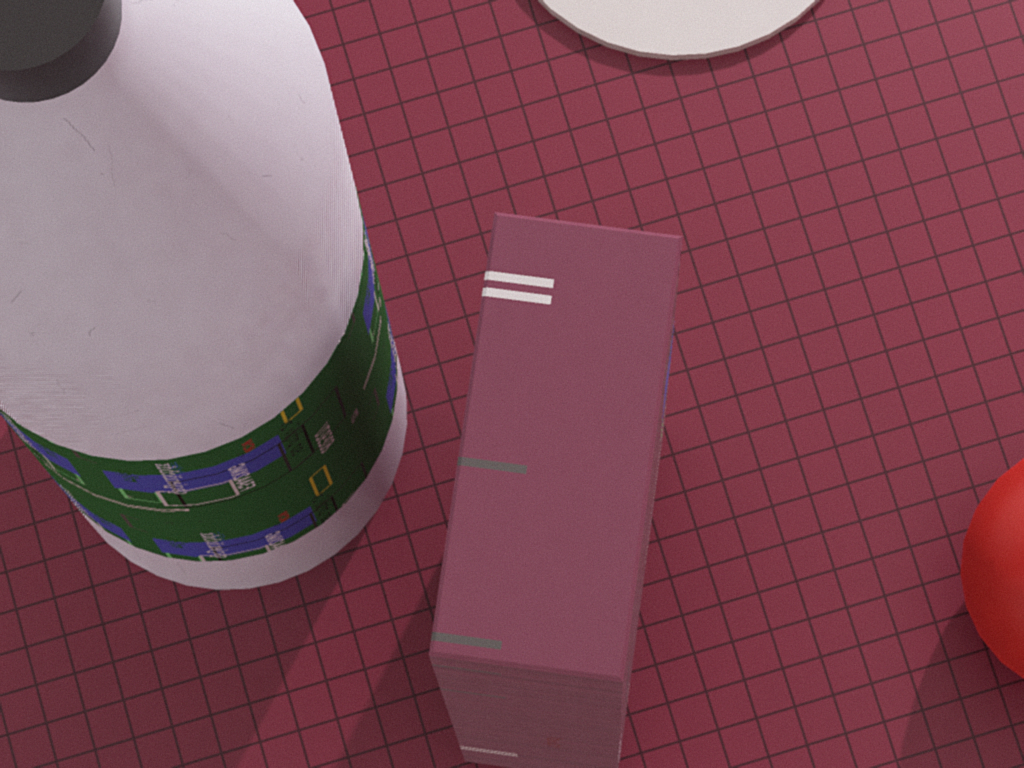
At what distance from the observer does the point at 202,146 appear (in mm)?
544

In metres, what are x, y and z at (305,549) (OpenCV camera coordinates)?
(-0.049, 0.040, 0.771)

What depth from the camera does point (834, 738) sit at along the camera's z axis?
78.2 cm

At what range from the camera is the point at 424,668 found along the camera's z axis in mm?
789

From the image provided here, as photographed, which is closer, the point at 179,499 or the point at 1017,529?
the point at 179,499

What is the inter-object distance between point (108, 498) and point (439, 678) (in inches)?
3.77

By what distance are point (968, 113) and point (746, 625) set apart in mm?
143

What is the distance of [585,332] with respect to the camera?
2.047ft

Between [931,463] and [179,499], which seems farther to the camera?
[931,463]

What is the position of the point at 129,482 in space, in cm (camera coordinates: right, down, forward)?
(-7.9, 2.0, 66.7)

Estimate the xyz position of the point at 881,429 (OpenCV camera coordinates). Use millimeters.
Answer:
(92, 11, 799)

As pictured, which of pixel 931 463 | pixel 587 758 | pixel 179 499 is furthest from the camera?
pixel 931 463

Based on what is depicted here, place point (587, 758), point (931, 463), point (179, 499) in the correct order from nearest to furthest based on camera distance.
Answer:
point (179, 499) < point (587, 758) < point (931, 463)

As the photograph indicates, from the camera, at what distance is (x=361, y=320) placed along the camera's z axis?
665 mm

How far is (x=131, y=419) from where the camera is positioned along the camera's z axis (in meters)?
0.607

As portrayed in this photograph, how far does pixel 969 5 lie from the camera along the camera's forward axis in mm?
824

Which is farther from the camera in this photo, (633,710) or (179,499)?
(633,710)

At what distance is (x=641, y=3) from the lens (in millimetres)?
822

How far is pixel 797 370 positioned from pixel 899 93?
0.077 m

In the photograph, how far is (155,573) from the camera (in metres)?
0.793

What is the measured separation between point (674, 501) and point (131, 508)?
0.518ft

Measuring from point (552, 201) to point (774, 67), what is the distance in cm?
6.7

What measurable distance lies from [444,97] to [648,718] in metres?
0.167
